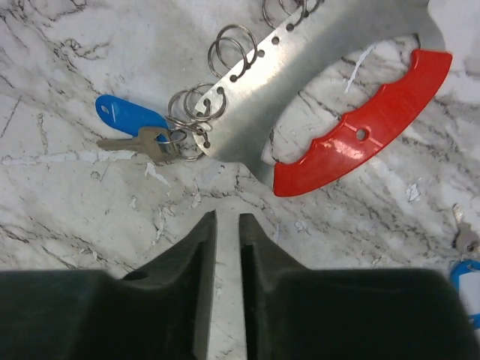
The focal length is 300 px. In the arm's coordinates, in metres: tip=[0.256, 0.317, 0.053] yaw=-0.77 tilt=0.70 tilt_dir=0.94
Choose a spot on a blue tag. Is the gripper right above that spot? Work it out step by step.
Blue tag: at (122, 115)
Where the gripper would land: (236, 199)
Error right in the image ≈ -0.065 m
Error up in the image ≈ 0.051 m
Image right, in the arm's axes = (cos(yaw), sin(yaw)) = (cos(-0.77), sin(-0.77)) = (0.718, -0.696)
Image up, in the arm's axes = (-sin(yaw), cos(yaw)) = (0.696, 0.718)
Move = error right · image right + error up · image up = -0.065 · (0.718, -0.696) + 0.051 · (0.696, 0.718) = (-0.011, 0.082) m
Target = tip + move = (0.256, 0.317) + (-0.011, 0.082) = (0.245, 0.399) m
Distance to move = √((-0.011)² + 0.082²) = 0.083 m
Lined up (within 0.02 m)? 0.083 ≥ 0.02, so no
